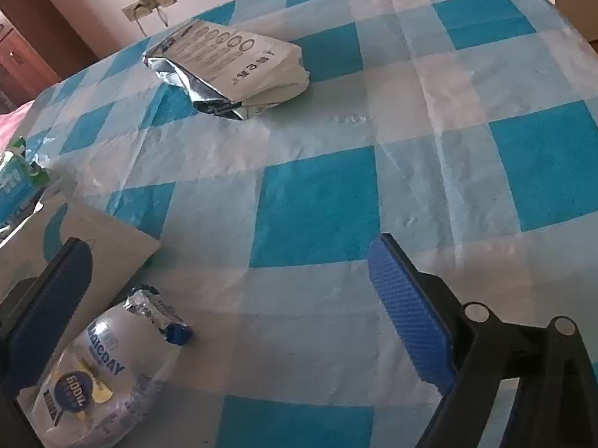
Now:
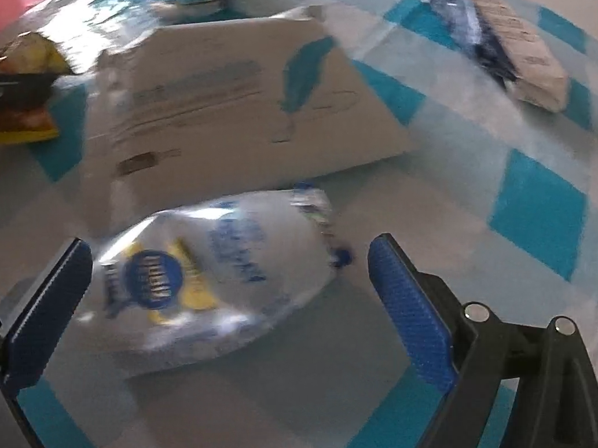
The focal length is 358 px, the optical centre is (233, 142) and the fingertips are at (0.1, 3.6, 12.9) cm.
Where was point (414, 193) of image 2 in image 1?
[175, 279]
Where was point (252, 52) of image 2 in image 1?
[23, 254]
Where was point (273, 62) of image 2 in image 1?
[36, 253]
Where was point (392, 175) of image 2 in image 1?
[154, 276]
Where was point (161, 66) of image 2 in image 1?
out of view
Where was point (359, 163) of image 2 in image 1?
[127, 280]
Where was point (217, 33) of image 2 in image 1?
[3, 251]
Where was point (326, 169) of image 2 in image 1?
[115, 291]
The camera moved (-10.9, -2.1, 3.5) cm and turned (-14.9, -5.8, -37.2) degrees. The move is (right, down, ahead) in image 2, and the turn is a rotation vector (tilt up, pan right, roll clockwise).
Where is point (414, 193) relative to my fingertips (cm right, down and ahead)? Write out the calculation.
Match in image 1: (175, 279)
Lens distortion: too large to triangulate
Estimated depth ~ 13.8 cm
Right of the camera ~ 7.8 cm
Down from the camera ~ 2.2 cm
Offset = (right, down, depth) - fingertips = (7.8, 2.2, 13.8) - (0.1, 3.6, 12.9) = (7.7, -1.4, 0.9) cm
Is that point where the fingertips would close? no
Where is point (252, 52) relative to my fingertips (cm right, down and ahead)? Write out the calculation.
Match in image 1: (23, 254)
Lens distortion: too large to triangulate
Estimated depth ~ 14.6 cm
Right of the camera = (x - centre x) * depth / focal length = (252 - 233) * 14.6 / 358 = 0.8 cm
Down from the camera = (y - centre y) * depth / focal length = (52 - 142) * 14.6 / 358 = -3.7 cm
Offset = (right, down, depth) - fingertips = (0.8, -3.7, 14.6) - (0.1, 3.6, 12.9) = (0.7, -7.3, 1.7) cm
Is that point where the fingertips would close? no
